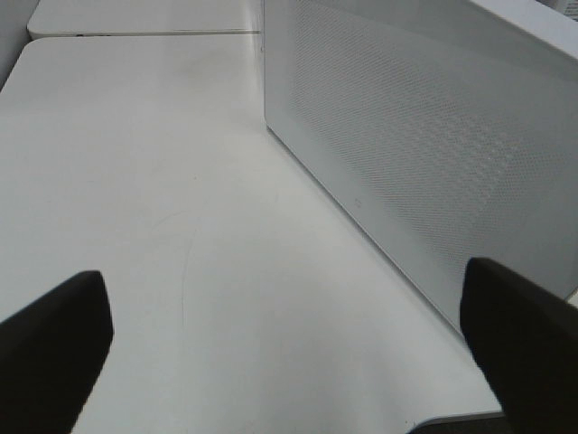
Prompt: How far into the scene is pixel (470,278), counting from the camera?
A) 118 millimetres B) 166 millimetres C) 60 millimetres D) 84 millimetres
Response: A)

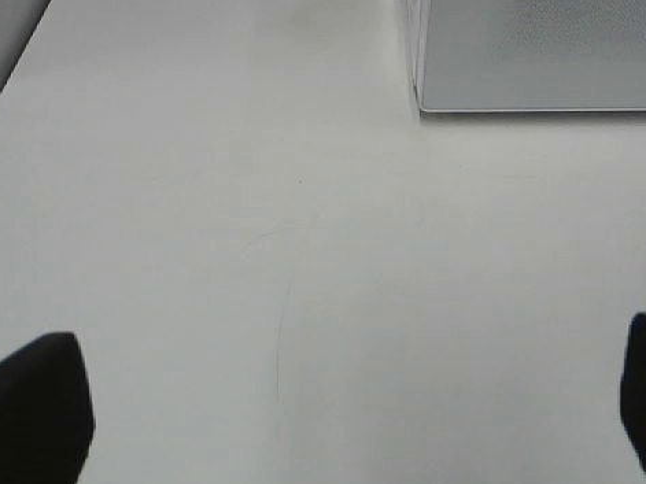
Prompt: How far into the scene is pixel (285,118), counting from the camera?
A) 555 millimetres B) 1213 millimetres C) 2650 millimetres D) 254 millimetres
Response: A)

